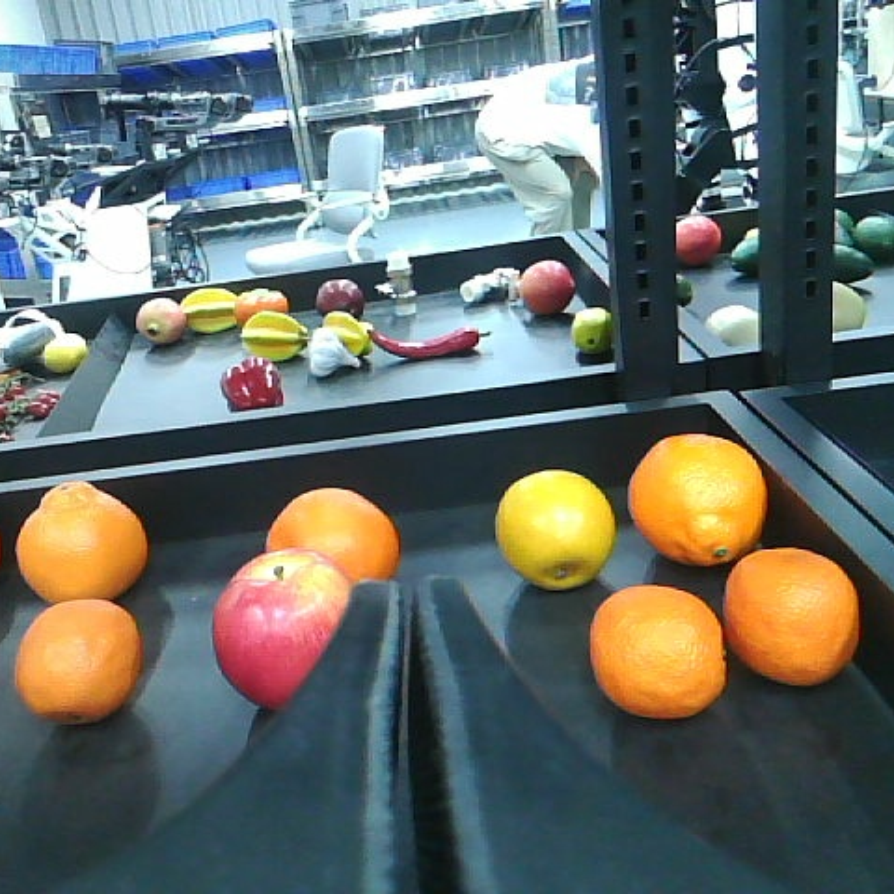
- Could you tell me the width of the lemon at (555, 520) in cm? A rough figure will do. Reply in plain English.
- I'd say 8 cm.
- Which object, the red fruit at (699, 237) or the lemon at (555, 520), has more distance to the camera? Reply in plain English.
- Looks like the red fruit.
